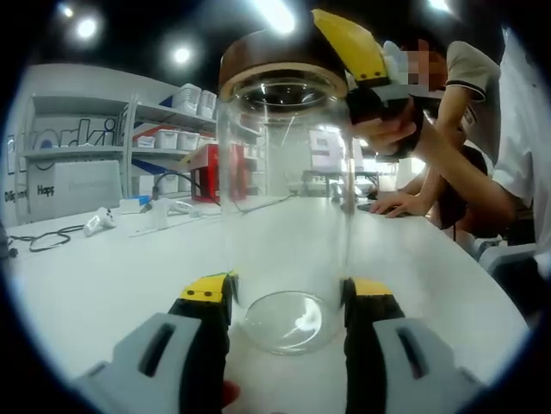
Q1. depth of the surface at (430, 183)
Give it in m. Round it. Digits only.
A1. 0.42

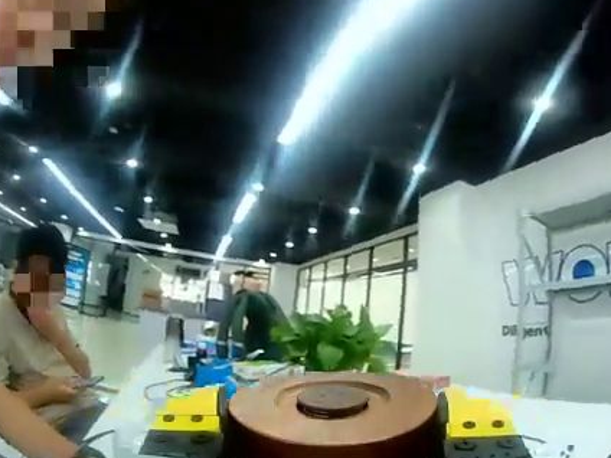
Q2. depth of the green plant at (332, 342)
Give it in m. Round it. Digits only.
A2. 0.78

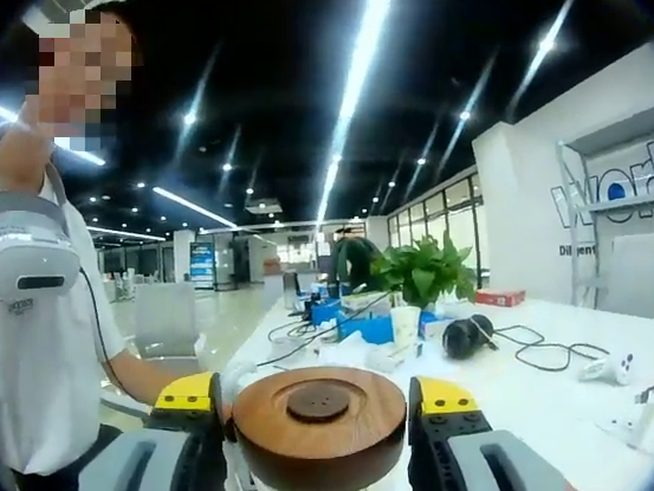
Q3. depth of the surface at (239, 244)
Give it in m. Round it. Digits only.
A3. 5.05

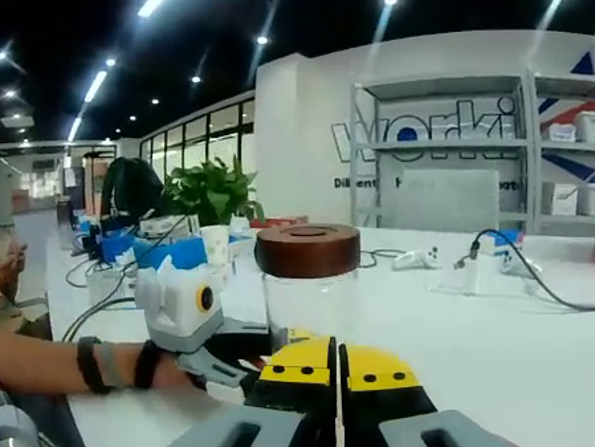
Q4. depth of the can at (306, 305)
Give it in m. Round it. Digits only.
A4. 0.19

